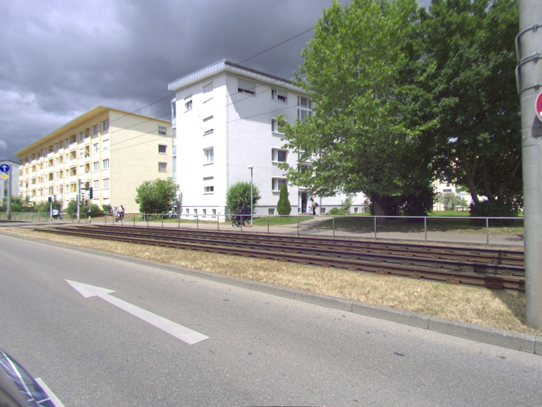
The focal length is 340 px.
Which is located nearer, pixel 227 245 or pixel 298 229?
pixel 227 245

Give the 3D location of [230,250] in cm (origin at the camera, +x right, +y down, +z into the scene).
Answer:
(-132, 150, 1124)

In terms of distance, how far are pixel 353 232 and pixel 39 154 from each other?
78.4m

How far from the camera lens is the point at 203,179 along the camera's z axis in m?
31.0

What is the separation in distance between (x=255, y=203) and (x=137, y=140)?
27551 mm

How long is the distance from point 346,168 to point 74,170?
5342 centimetres

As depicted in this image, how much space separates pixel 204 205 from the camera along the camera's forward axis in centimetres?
3054

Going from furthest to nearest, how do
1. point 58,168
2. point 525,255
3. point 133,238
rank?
point 58,168
point 133,238
point 525,255

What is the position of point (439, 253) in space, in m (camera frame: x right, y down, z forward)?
(4.92, 1.42, 9.65)

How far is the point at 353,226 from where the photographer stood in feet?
62.6

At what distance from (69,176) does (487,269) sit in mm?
64953

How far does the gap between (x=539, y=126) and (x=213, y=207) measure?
21238mm

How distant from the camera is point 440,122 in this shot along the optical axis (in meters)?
14.0

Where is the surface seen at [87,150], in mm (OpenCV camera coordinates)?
(-28703, -8012, 54100)

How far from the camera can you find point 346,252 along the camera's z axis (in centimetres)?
1150

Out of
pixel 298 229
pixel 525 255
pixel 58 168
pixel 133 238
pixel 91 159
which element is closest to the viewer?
pixel 525 255

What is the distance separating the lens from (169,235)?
19189mm

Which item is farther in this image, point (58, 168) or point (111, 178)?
point (58, 168)

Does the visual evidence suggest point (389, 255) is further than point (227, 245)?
No

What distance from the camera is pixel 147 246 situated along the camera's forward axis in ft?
45.9

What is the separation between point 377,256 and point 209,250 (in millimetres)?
5784

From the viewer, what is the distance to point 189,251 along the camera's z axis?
40.5 feet

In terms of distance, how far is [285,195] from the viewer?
32816mm
